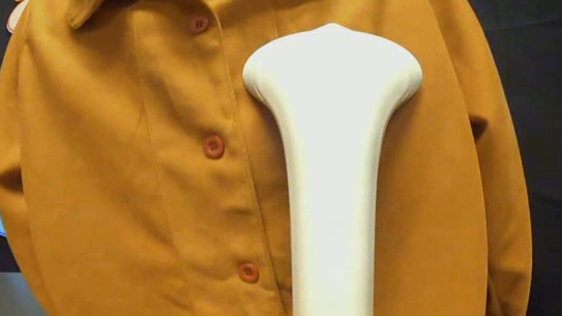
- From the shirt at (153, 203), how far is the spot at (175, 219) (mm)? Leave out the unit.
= 22
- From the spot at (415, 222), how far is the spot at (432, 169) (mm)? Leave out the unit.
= 46
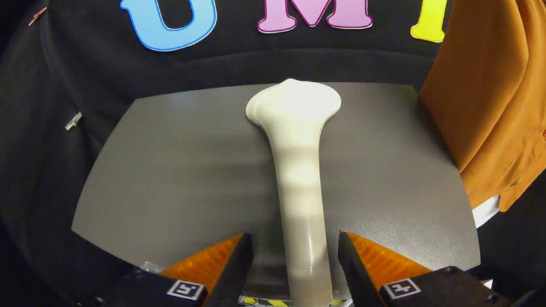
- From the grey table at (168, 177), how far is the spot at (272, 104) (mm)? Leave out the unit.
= 164
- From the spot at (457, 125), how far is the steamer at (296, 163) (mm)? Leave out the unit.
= 194
